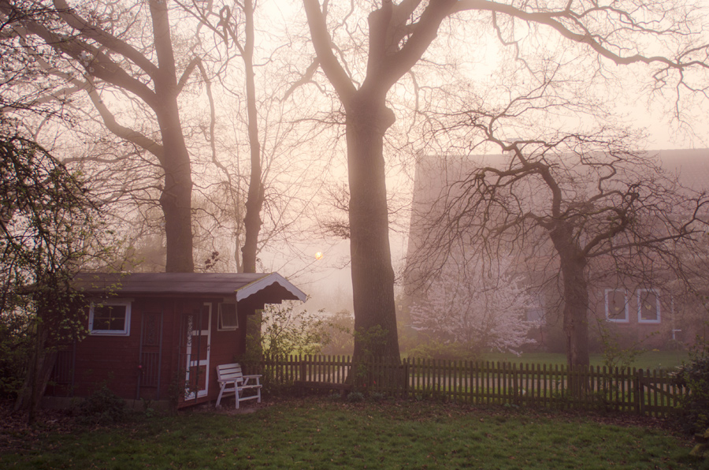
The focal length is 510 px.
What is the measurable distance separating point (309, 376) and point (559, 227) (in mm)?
7507

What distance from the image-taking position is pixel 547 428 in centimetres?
990

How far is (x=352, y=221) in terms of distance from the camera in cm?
1384

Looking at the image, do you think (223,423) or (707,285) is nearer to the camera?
(223,423)

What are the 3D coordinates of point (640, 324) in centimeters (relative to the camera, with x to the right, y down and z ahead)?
(1527, 478, 2739)

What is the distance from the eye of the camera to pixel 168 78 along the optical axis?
1611 cm

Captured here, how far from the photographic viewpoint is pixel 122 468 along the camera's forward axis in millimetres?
7195

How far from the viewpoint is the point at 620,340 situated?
985 inches

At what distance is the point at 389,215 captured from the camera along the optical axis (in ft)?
62.3

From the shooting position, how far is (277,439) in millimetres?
8867

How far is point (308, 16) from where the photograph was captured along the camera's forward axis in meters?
14.9

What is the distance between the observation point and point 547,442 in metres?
8.96

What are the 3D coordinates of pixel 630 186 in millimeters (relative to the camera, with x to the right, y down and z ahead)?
(5850, -1026, 10852)

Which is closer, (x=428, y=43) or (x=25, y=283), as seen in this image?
(x=25, y=283)

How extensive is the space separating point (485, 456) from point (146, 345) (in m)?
7.29

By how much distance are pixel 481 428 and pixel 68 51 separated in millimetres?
9550

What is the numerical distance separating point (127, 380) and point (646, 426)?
10872 mm

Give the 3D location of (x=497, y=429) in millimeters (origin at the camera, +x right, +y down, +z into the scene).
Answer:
(2744, 3726, 9828)

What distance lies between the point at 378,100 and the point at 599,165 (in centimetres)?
585

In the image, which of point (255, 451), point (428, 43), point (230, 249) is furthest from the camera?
point (230, 249)

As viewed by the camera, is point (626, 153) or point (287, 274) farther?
point (287, 274)

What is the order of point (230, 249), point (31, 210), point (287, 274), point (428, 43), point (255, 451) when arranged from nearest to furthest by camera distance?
point (31, 210)
point (255, 451)
point (428, 43)
point (287, 274)
point (230, 249)

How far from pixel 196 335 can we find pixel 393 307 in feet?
16.9
